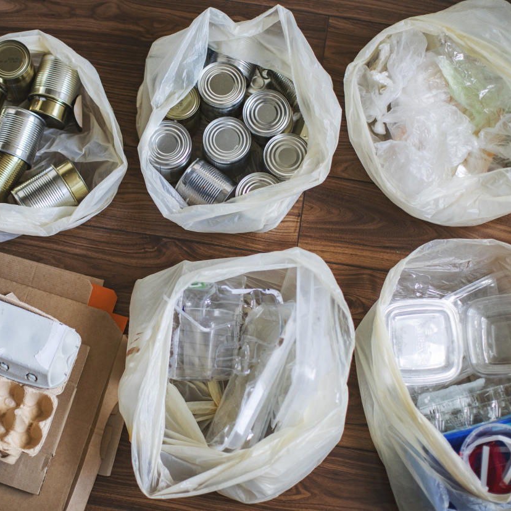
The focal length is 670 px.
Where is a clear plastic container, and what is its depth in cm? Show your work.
Location: (259, 380)
Opposite edges: (229, 450), (287, 302)
Apparent size = sqrt((287 - 229)**2 + (450 - 302)**2) = 159 px
True size ~ 25.2 cm
Distance = focal length * true size / apparent size = 670 * 25.2 / 159 = 106.2 cm
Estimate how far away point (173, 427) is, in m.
1.063
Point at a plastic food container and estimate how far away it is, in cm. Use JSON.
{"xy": [506, 335], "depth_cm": 113.3}
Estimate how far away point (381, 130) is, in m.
1.142
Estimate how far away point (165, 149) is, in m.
1.105
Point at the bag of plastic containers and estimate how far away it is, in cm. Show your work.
Location: (236, 374)
Opposite edges: (170, 497), (303, 250)
Apparent size = sqrt((303 - 170)**2 + (497 - 250)**2) = 281 px
True size ~ 43.5 cm
Distance = focal length * true size / apparent size = 670 * 43.5 / 281 = 103.7 cm
